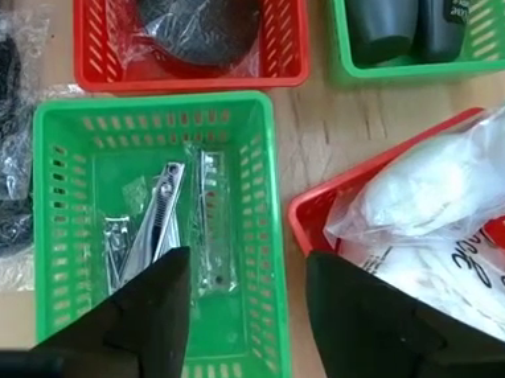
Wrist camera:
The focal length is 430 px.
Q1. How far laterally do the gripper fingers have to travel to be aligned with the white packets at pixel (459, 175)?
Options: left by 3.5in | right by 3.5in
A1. right by 3.5in

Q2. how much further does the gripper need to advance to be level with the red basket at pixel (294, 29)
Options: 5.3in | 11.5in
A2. 5.3in

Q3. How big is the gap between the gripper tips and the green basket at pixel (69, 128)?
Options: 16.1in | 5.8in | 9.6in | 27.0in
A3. 5.8in

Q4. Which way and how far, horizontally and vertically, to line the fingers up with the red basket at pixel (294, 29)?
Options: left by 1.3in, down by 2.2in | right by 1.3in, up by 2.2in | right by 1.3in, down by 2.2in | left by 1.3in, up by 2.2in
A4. right by 1.3in, up by 2.2in

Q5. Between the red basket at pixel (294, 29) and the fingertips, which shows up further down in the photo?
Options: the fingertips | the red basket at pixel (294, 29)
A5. the fingertips

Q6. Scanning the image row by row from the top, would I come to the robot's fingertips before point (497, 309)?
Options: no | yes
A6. yes

